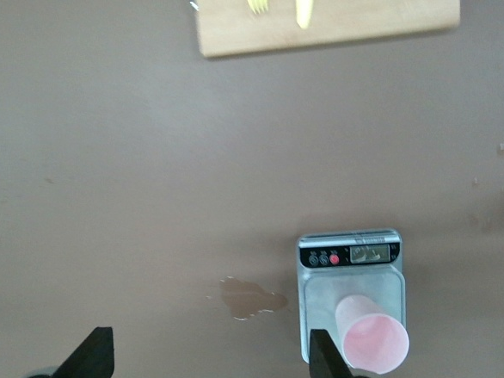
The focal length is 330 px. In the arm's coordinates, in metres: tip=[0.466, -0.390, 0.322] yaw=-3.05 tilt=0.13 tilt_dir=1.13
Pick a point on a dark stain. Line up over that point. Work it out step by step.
Dark stain: at (247, 300)
Spot straight below the gripper: (242, 208)
Error right in the picture ≈ 0.006 m
Error up in the picture ≈ -0.145 m
Picture right, in the arm's axes = (cos(yaw), sin(yaw)) = (cos(-3.05), sin(-3.05)) = (-0.996, -0.091)
Picture up, in the arm's axes = (-sin(yaw), cos(yaw)) = (0.091, -0.996)
Move = error right * picture right + error up * picture up = 0.006 * (-0.996, -0.091) + (-0.145) * (0.091, -0.996) = (-0.019, 0.144) m
Target = tip + move = (0.466, -0.390) + (-0.019, 0.144) = (0.447, -0.246) m
Length of the move = sqrt((-0.019)^2 + 0.144^2) = 0.145 m
Lined up to begin with (within 0.02 m)? 0.145 >= 0.02, so no
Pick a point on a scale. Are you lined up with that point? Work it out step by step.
Scale: at (339, 264)
Spot straight below the gripper: (242, 208)
Error right in the picture ≈ 0.138 m
Error up in the picture ≈ -0.079 m
Picture right, in the arm's axes = (cos(yaw), sin(yaw)) = (cos(-3.05), sin(-3.05)) = (-0.996, -0.091)
Picture up, in the arm's axes = (-sin(yaw), cos(yaw)) = (0.091, -0.996)
Move = error right * picture right + error up * picture up = 0.138 * (-0.996, -0.091) + (-0.079) * (0.091, -0.996) = (-0.145, 0.066) m
Target = tip + move = (0.466, -0.390) + (-0.145, 0.066) = (0.321, -0.324) m
Length of the move = sqrt((-0.145)^2 + 0.066^2) = 0.159 m
Lined up (within 0.02 m)? 0.159 >= 0.02, so no
